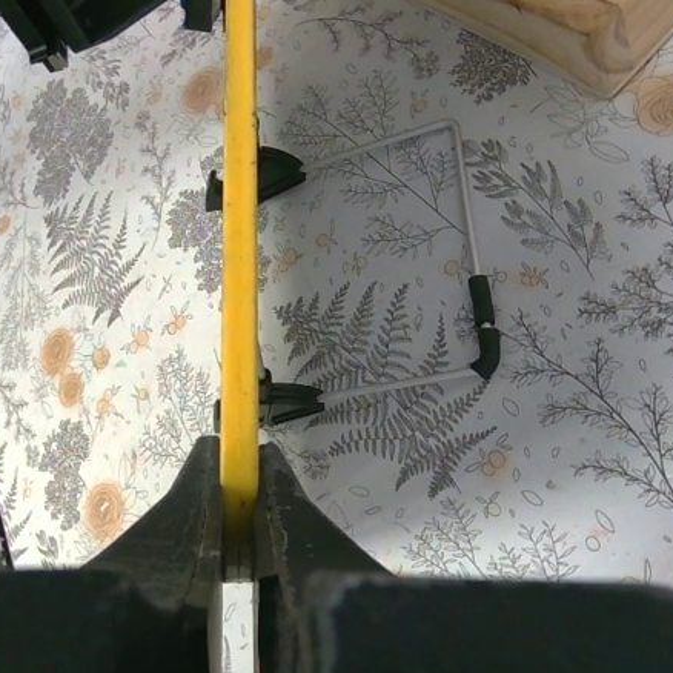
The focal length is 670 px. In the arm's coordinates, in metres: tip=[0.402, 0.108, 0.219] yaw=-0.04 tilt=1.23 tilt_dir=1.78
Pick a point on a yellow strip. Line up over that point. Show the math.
Yellow strip: pixel (240, 231)
Going straight down, the gripper lands at: (500, 510)
Error right in the image: about 0.024 m, ignoring height (the point only appears left of the landing spot because of the viewpoint)
Error up in the image: about 0.032 m
Image right, in the arm's axes = (cos(yaw), sin(yaw)) = (cos(-0.04), sin(-0.04)) = (0.999, -0.040)
Image up, in the arm's axes = (-sin(yaw), cos(yaw)) = (0.040, 0.999)
Move = error right * image right + error up * image up = 0.024 * (0.999, -0.040) + 0.032 * (0.040, 0.999) = (0.025, 0.031) m
Target = tip + move = (0.402, 0.108) + (0.025, 0.031) = (0.427, 0.139) m
Distance to move = sqrt(0.025^2 + 0.031^2) = 0.040 m
Lined up before moving (within 0.02 m)? 0.040 >= 0.02, so no
